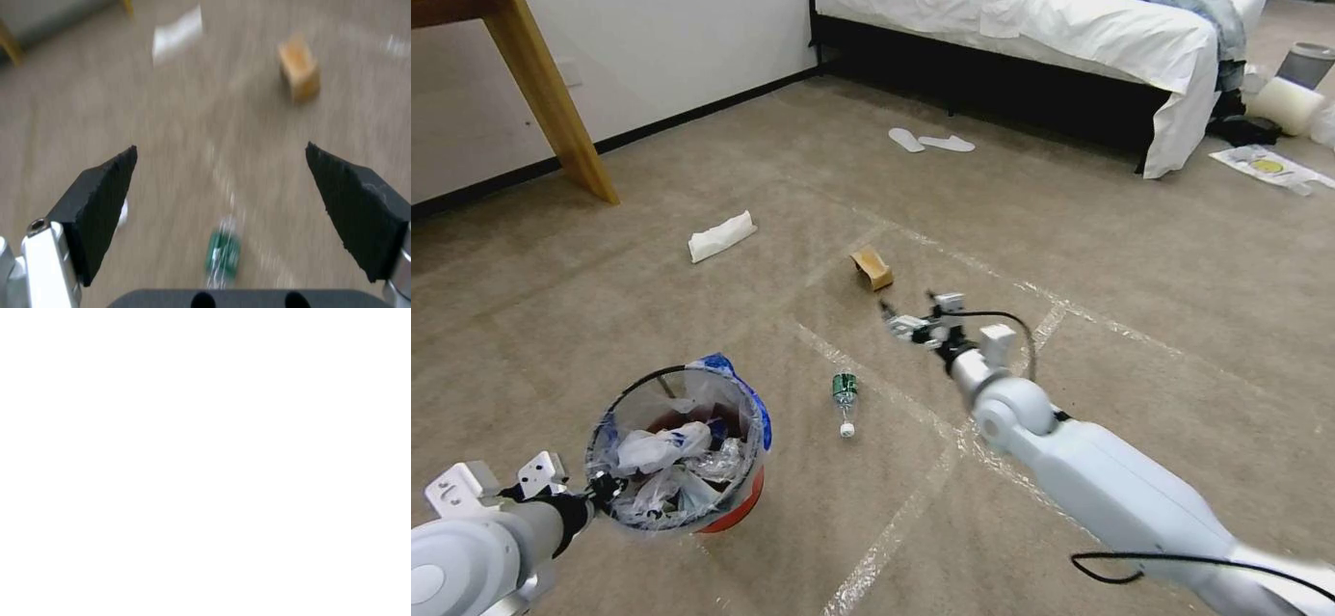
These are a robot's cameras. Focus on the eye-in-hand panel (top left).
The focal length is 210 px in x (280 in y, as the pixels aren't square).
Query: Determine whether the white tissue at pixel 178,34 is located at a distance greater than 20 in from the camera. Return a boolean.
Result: true
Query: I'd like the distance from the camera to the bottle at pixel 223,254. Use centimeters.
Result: It's 37.7 cm away.
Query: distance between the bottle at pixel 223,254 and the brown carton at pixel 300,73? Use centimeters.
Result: Around 40.1 cm, point to point.
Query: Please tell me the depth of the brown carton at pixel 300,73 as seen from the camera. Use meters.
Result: 0.542 m.
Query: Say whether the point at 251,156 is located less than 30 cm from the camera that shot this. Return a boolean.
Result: false
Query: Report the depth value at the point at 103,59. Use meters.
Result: Depth: 0.940 m.
